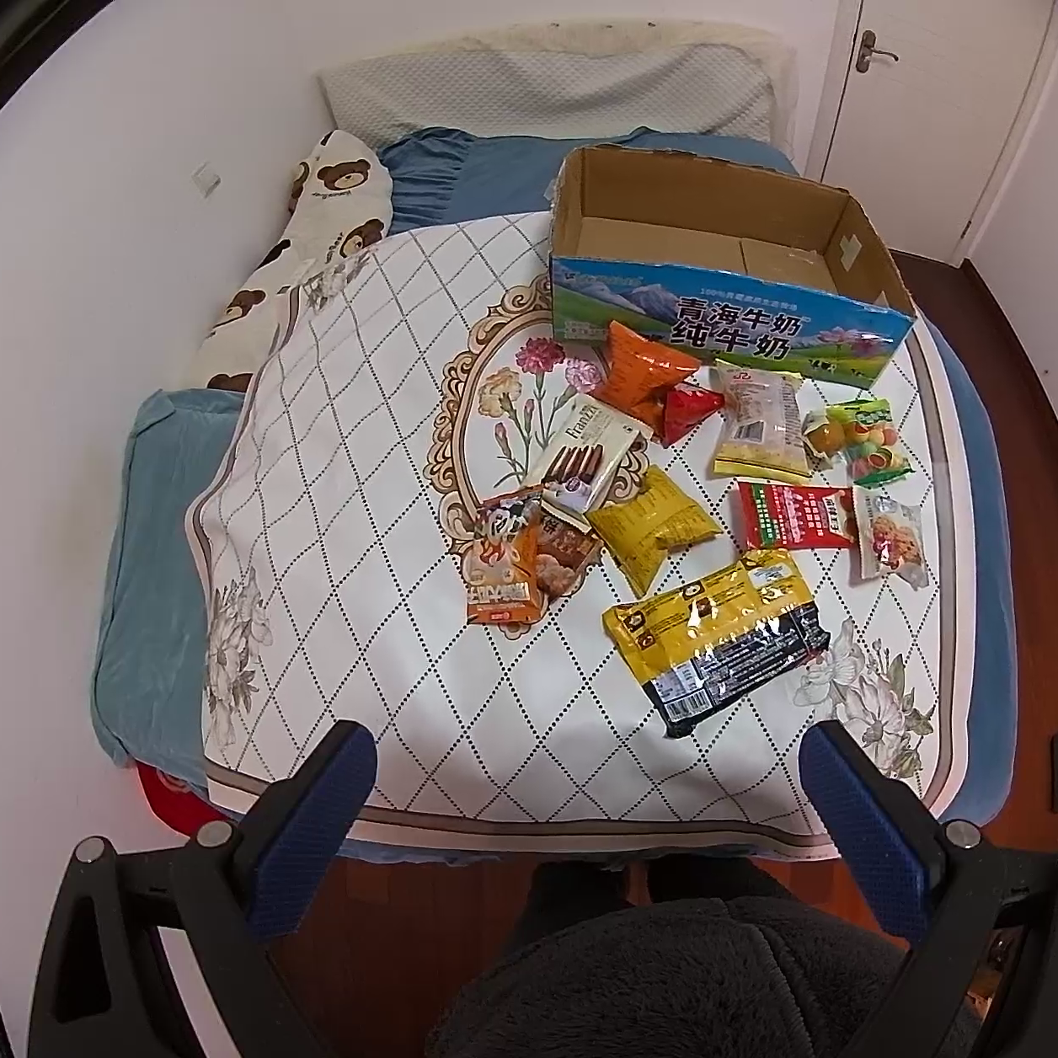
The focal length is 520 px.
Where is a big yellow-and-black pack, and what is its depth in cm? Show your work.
Position in the image: (713, 641)
Endpoints: (635, 679), (803, 580)
Apparent span = √((803 - 635)² + (679 - 580)²) = 195 px
True span ≈ 24.4 cm
Depth = focal length × true span / apparent span = 520 × 24.4 / 195 = 65.1 cm
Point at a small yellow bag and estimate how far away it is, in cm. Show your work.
Position in the image: (654, 527)
Endpoints: (613, 557), (688, 496)
Apparent span = √((688 - 613)² + (557 - 496)²) = 97 px
True span ≈ 12.4 cm
Depth = focal length × true span / apparent span = 520 × 12.4 / 97 = 66.5 cm
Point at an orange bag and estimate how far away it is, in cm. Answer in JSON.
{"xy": [641, 371], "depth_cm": 65.3}
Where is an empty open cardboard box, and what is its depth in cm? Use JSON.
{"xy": [717, 321], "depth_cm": 63.4}
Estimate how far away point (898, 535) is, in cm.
61.5
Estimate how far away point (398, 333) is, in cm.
77.8
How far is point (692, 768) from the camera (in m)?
0.61
